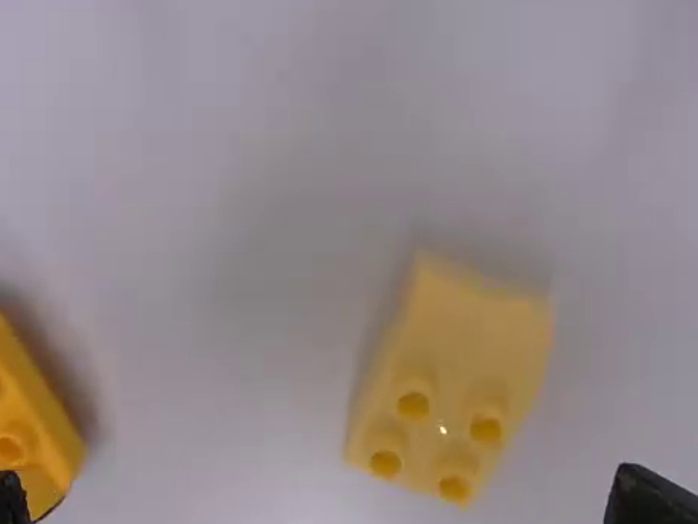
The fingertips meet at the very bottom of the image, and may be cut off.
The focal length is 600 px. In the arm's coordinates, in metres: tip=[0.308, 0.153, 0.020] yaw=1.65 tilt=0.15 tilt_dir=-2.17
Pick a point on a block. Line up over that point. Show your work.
Block: at (452, 381)
Going straight down, the gripper lands at: (346, 341)
Offset right in the image ≈ 0.024 m
Offset up in the image ≈ 0.001 m
Image right, in the arm's axes = (cos(yaw), sin(yaw)) = (cos(1.65), sin(1.65)) = (-0.079, 0.997)
Image up, in the arm's axes = (-sin(yaw), cos(yaw)) = (-0.997, -0.079)
Move = offset right · image right + offset up · image up = 0.024 · (-0.079, 0.997) + 0.001 · (-0.997, -0.079) = (-0.003, 0.024) m
Target = tip + move = (0.308, 0.153) + (-0.003, 0.024) = (0.305, 0.177) m
Length of the move = √((-0.003)² + 0.024²) = 0.024 m
Already lined up (within 0.02 m)? 0.024 ≥ 0.02, so no
